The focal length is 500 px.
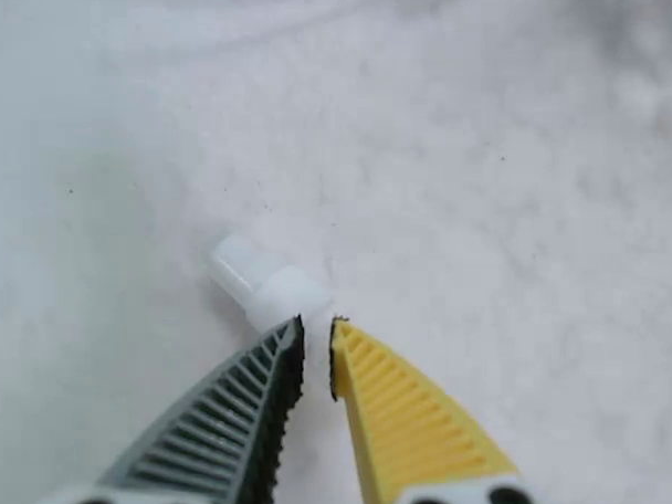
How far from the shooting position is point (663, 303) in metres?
0.141

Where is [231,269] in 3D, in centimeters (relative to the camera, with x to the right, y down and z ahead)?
(-3.4, 0.6, 16.2)

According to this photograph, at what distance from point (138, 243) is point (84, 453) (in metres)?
0.075

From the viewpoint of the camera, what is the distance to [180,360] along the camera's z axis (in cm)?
17.2

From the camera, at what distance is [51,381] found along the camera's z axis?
181 millimetres

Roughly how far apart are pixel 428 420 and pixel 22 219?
0.585ft

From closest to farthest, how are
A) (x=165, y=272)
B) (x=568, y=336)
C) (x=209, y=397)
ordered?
1. (x=209, y=397)
2. (x=568, y=336)
3. (x=165, y=272)

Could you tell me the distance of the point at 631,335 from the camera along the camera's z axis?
14.2 centimetres

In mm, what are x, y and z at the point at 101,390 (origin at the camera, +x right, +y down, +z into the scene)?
(-82, 49, 176)

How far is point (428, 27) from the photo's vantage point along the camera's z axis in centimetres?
17.1

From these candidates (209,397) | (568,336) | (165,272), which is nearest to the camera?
(209,397)

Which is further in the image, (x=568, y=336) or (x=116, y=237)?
(x=116, y=237)

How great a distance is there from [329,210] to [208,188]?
0.046m

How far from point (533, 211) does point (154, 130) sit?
0.138m

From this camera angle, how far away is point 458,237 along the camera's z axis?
6.20 inches

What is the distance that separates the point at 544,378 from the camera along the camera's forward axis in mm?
145

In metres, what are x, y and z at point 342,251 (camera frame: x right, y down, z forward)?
(0.002, 0.000, 0.165)

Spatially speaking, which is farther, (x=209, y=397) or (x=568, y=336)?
(x=568, y=336)

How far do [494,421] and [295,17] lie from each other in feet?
0.504

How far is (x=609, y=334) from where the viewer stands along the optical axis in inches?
5.63

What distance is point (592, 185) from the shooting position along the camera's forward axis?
151mm

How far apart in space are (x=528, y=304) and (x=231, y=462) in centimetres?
10.2
